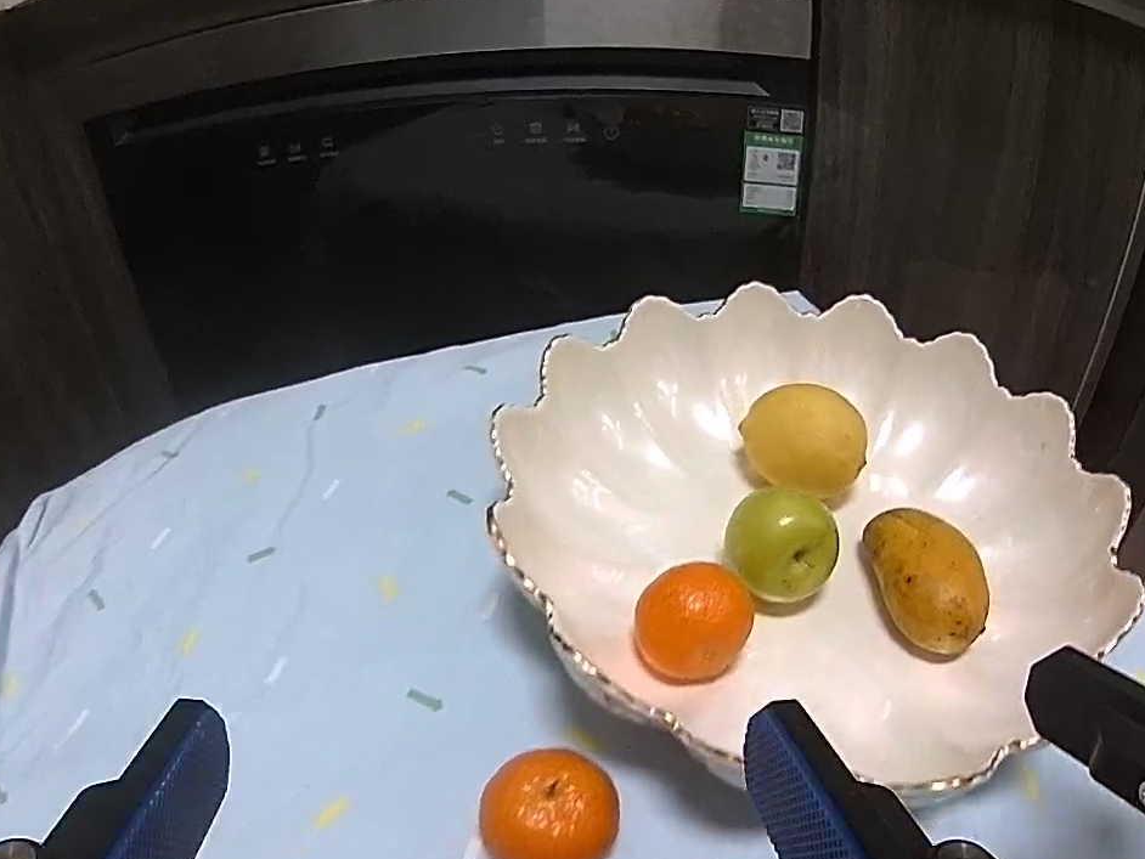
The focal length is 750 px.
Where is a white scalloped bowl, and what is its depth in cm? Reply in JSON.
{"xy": [626, 463], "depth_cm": 35.5}
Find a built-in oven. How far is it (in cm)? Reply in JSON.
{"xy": [328, 188], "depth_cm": 54.8}
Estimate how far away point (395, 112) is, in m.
0.496
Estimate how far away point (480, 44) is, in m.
0.450
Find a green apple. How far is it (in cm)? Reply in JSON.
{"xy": [782, 540], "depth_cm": 27.5}
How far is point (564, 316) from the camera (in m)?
0.602
